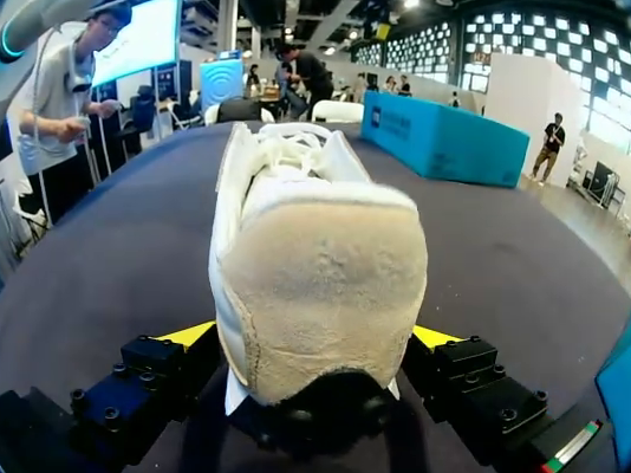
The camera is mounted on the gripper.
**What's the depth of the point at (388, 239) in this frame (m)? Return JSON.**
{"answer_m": 0.053}

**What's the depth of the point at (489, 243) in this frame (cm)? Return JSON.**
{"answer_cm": 25.3}

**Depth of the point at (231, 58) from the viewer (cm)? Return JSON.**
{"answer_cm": 249.7}

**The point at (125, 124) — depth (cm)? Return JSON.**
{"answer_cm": 231.4}

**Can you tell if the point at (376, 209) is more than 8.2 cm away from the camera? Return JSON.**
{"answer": false}

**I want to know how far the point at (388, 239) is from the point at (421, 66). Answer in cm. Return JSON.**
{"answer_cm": 764.1}

